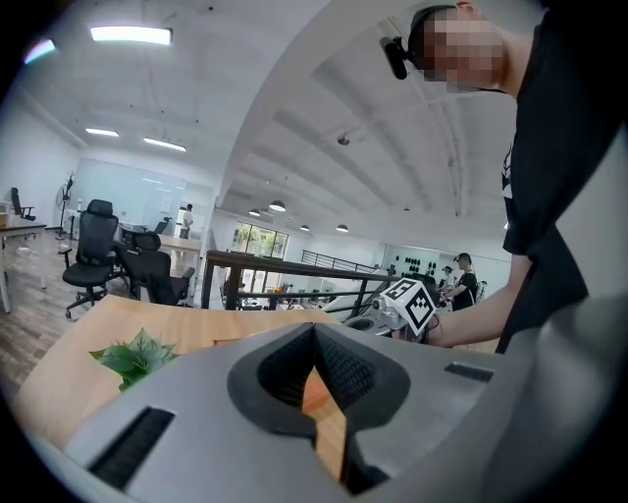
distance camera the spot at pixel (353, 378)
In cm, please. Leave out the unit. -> 6.1
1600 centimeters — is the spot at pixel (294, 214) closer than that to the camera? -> Yep
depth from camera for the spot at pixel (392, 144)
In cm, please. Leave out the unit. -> 250.7
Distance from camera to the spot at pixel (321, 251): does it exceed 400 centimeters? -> Yep
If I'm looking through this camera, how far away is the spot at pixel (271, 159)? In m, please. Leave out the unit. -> 3.864
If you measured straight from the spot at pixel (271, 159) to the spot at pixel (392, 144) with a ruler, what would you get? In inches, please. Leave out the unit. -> 127.9
